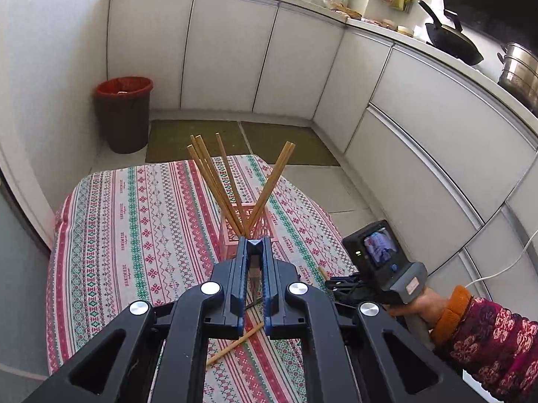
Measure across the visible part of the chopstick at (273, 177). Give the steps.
Real size ≈ 15.6 cm
Opposite edges: (247, 230), (291, 143)
Size in pixels = √((291 − 247)² + (230 − 143)²) = 97 px
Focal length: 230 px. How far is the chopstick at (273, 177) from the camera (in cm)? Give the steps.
Distance from the camera = focal length × real size ÷ size in pixels = 230 × 15.6 ÷ 97 = 37.0 cm
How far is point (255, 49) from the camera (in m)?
0.991
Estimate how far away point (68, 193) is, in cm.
58.0
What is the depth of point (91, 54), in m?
0.619
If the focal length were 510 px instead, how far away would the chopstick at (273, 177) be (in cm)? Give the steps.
Distance from the camera = focal length × real size ÷ size in pixels = 510 × 15.6 ÷ 97 = 82.0 cm
